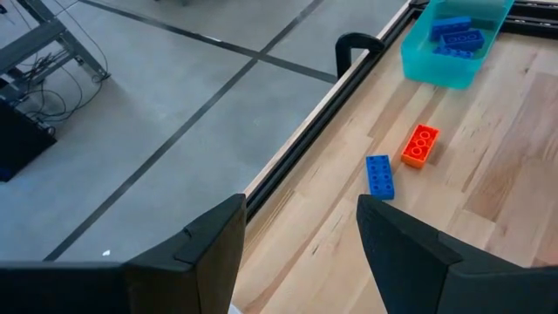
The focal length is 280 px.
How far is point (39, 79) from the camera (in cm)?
254.0
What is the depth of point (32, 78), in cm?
251.6
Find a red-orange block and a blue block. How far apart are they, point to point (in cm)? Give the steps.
Red-orange block: pixel (419, 146), depth ≈ 40.1 cm
Blue block: pixel (378, 168), depth ≈ 40.0 cm
Offset in the image plane ≈ 6.7 cm
Depth offset = 40.1 − 40.0 = 0.1 cm
Total distance = √(offset in the image plane² + depth offset²) = √(6.7² + 0.1²) = 6.7 cm
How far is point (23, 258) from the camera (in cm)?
168.1
